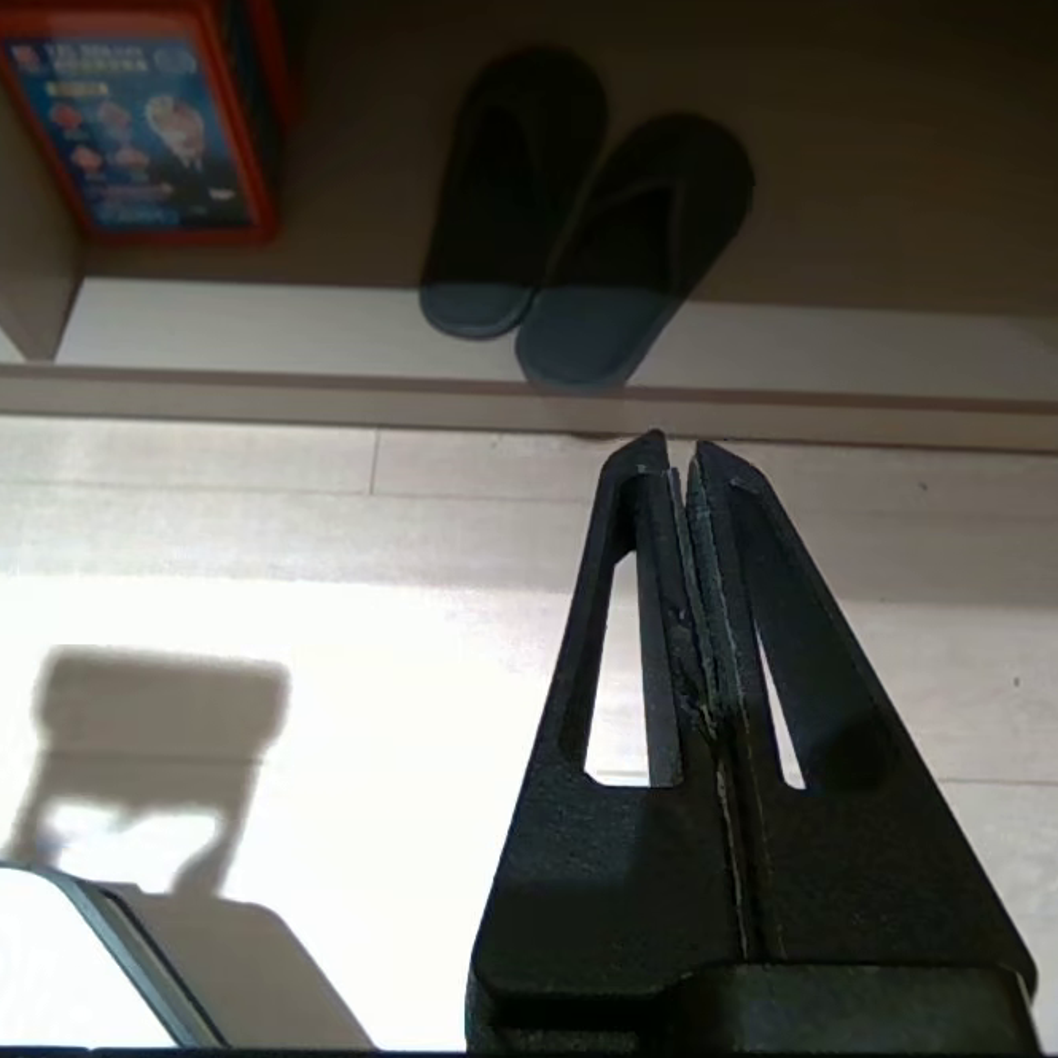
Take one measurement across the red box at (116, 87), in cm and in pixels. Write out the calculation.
Physical size ≈ 19.6 cm
Opposite edges: (10, 87), (291, 87)
Size in the image = 291 - 10 = 281 px
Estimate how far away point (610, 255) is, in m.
0.744
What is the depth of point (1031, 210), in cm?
80.1
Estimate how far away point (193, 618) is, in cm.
71.7
